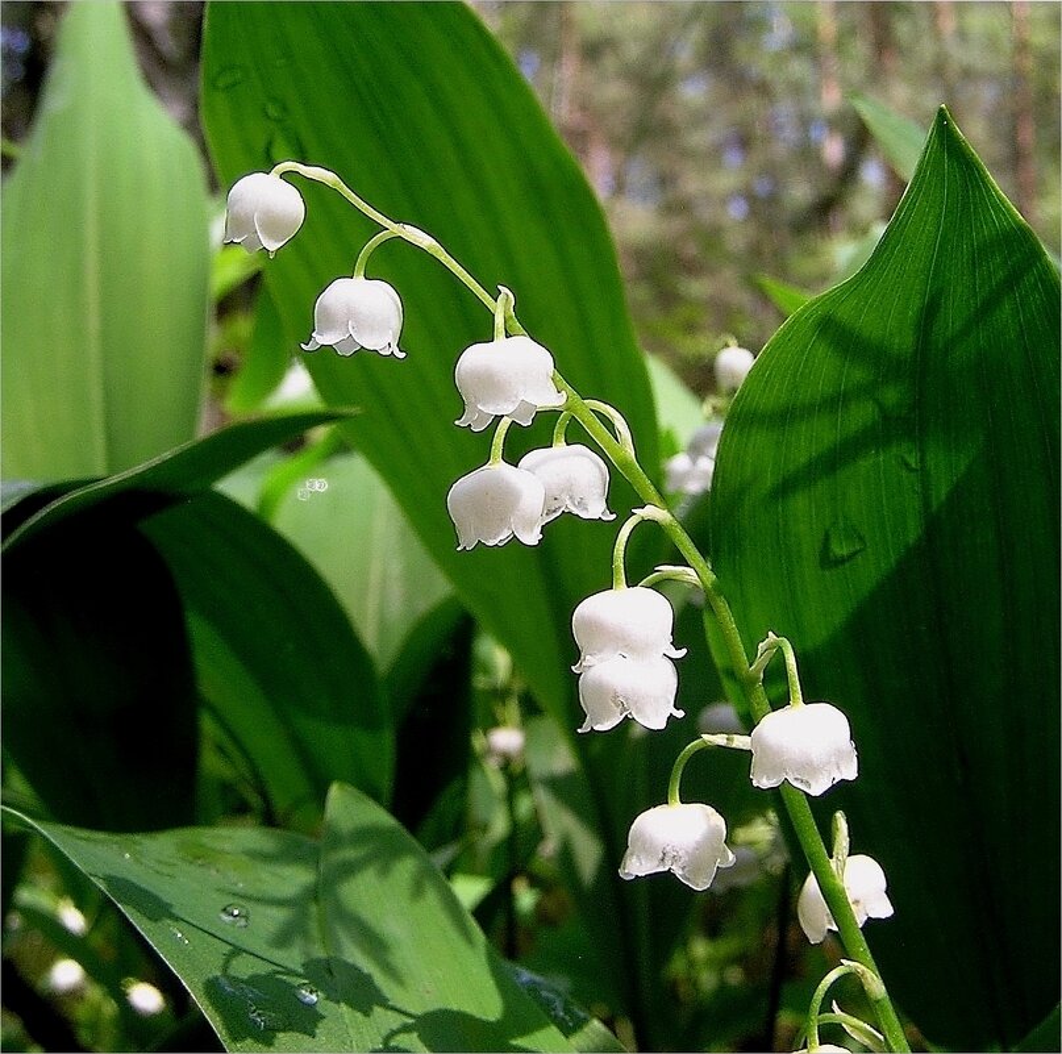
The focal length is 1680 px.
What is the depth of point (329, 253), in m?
0.178
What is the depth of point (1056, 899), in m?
0.151
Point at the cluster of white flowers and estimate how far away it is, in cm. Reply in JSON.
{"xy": [607, 613], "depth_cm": 11.9}
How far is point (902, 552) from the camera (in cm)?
14.3
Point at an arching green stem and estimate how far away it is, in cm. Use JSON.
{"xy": [623, 549], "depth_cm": 11.8}
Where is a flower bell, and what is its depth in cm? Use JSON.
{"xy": [678, 844], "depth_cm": 12.4}
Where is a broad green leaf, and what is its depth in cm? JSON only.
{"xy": [511, 233], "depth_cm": 17.3}
